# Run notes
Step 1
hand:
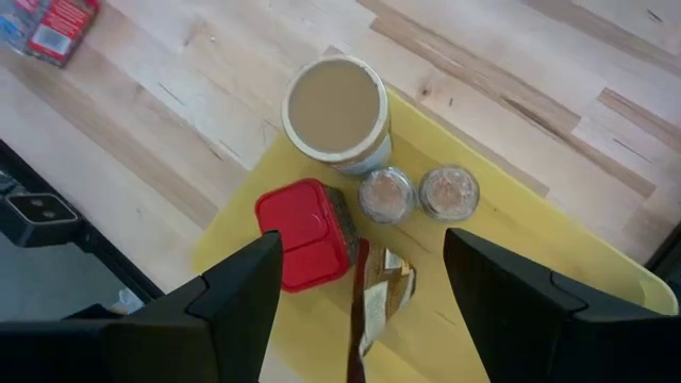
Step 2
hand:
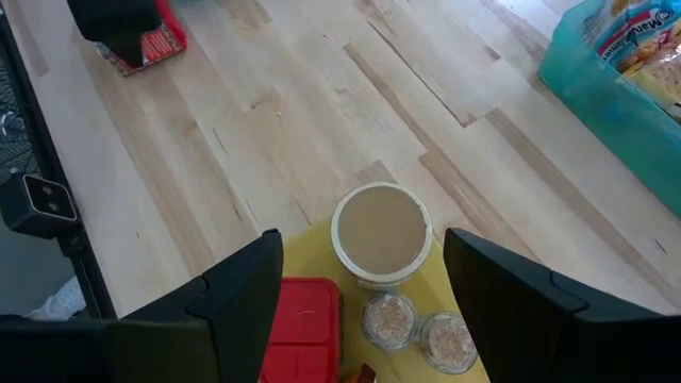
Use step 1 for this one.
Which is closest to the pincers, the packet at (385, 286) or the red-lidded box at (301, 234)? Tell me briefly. the red-lidded box
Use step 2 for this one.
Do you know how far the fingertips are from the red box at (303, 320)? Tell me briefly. That's about 4.8 inches.
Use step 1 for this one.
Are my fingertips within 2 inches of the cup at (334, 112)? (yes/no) no
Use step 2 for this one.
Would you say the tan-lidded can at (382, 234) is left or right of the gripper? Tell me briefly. Easy: right.
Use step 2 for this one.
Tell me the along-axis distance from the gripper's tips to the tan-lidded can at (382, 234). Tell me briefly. Around 3.2 inches to go.
